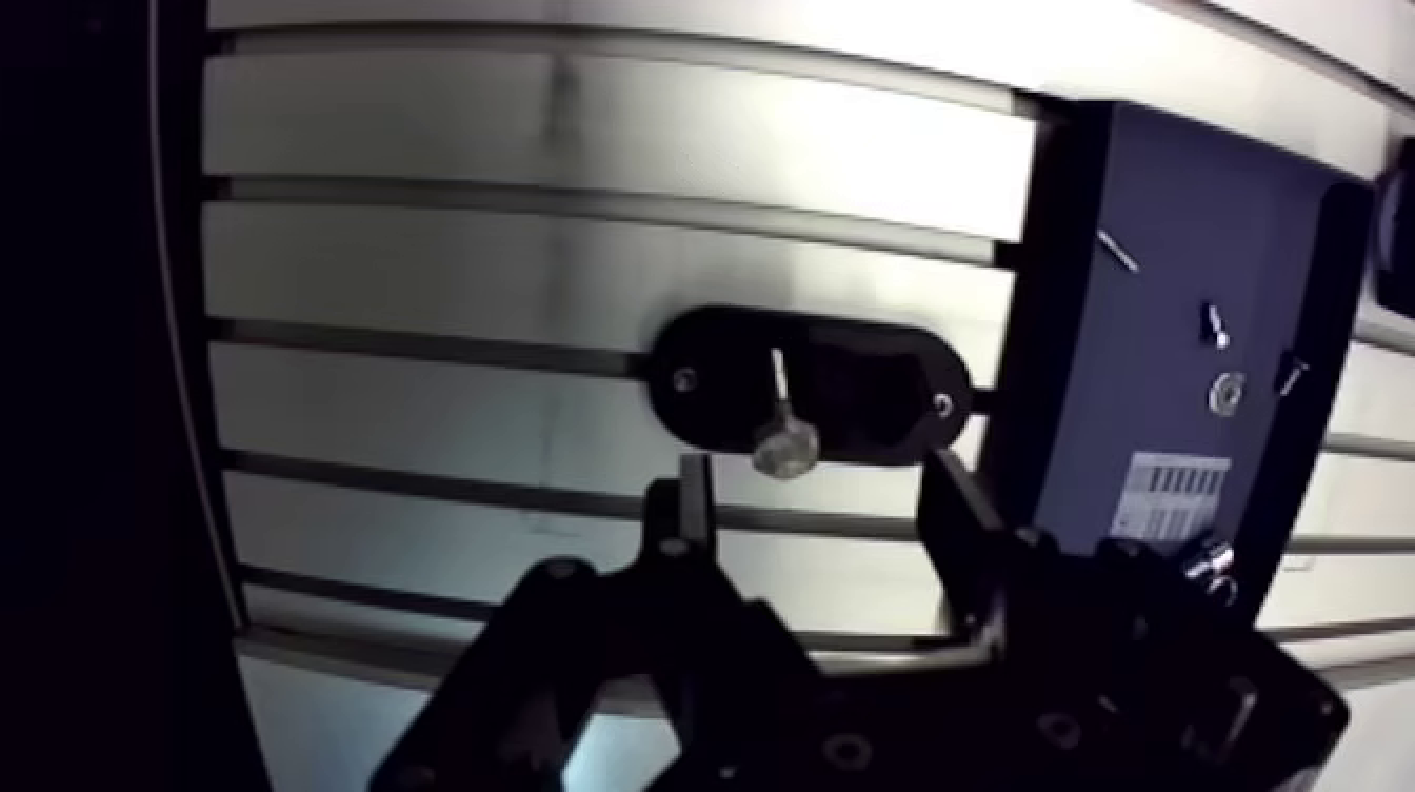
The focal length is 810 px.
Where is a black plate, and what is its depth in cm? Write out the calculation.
Location: (885, 401)
Edges: (645, 373), (972, 399)
Size in pixels = sqrt((972 - 645)^2 + (399 - 373)^2) = 328 px
Real size ≈ 10.5 cm
Distance from the camera = focal length * real size / size in pixels = 810 * 10.5 / 328 = 25.9 cm
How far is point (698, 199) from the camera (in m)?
0.243
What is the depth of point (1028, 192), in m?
0.235
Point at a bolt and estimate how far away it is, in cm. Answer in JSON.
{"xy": [784, 422], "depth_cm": 20.7}
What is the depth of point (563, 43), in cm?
22.6
